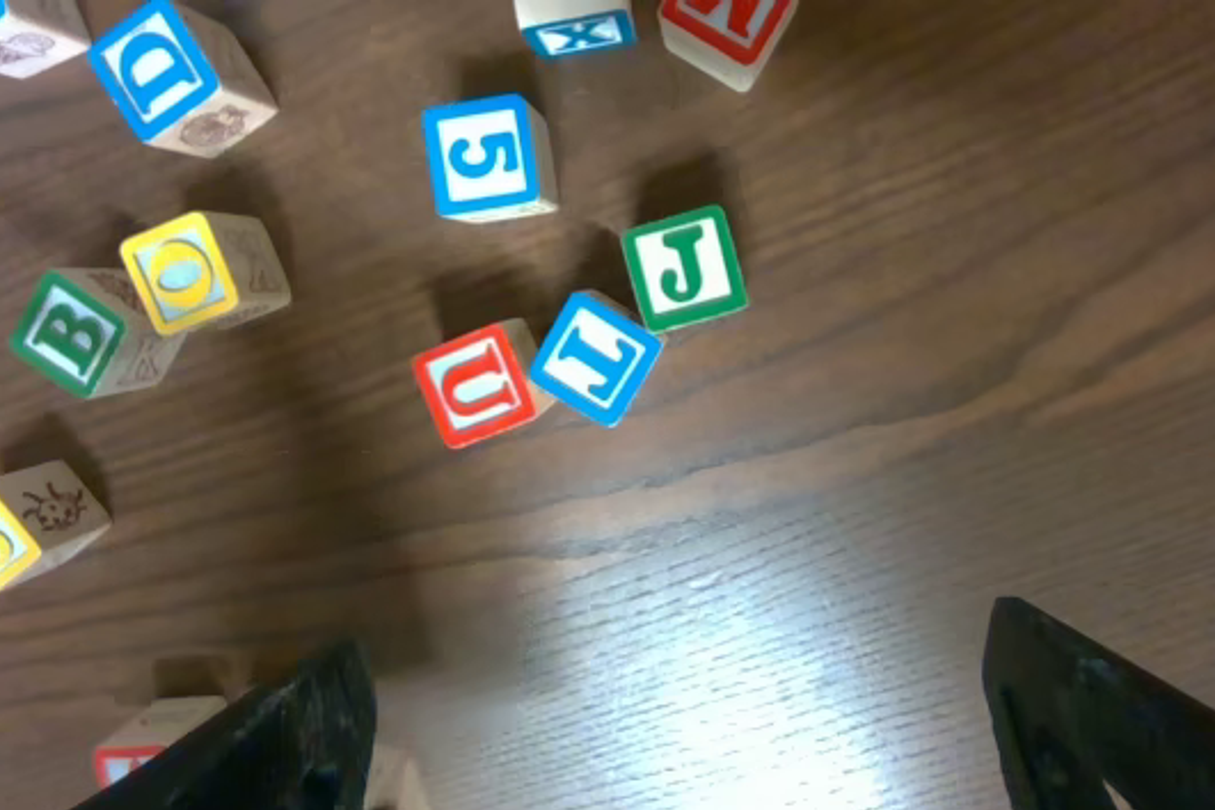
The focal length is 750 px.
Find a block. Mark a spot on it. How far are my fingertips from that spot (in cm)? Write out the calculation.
Where the fingertips would meet: at (654, 681), depth ≈ 9.5 cm
Block: at (188, 90), depth ≈ 20.9 cm
Forward = object depth - fingertip depth = 20.9 - 9.5 = 11.4 cm
Right of the fingertips ≈ -13.3 cm
Down from the fingertips ≈ -12.5 cm
Total distance = √(forward² + right² + down²) = √(11.4² + (-13.3)² + (-12.5)²) = 21.5 cm
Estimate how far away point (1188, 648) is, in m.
0.25
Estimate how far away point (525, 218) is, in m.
0.24
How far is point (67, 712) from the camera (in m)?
0.28
